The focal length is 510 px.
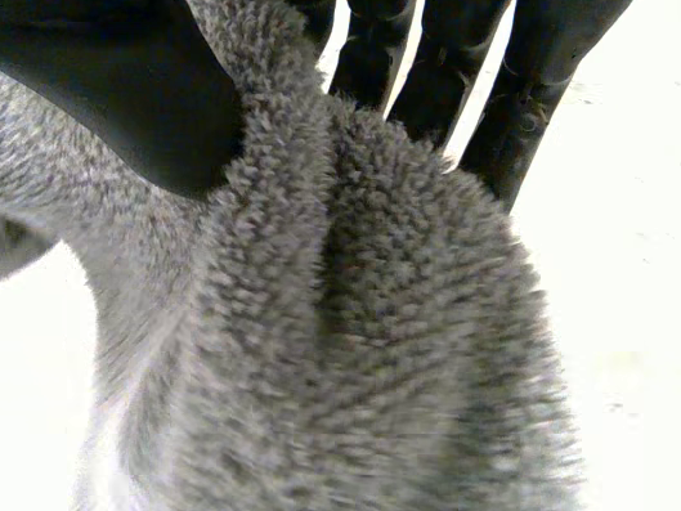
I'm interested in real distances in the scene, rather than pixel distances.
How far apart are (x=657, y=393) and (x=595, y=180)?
24.2 centimetres

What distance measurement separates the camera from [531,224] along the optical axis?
60.5 cm

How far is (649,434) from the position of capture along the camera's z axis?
58.2 centimetres

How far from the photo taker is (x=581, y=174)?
582mm

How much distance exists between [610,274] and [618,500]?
0.846 feet

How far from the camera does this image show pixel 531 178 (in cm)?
60.0

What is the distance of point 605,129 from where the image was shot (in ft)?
1.868

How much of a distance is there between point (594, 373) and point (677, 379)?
8.0 cm

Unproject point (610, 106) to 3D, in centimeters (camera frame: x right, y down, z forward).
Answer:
(29.4, -16.3, 56.5)

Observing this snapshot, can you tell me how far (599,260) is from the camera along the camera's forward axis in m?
0.584

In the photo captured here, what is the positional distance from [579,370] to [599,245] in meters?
0.145

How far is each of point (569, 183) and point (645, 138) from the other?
3.38 inches

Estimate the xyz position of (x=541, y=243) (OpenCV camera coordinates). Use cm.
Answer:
(23.3, -1.4, 60.4)

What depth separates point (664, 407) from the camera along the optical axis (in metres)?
0.574

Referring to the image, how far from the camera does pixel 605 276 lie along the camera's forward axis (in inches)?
22.96

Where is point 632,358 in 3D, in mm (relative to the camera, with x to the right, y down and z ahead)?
(323, 114, 581)

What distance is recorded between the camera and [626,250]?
0.574 m

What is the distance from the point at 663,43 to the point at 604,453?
454 mm
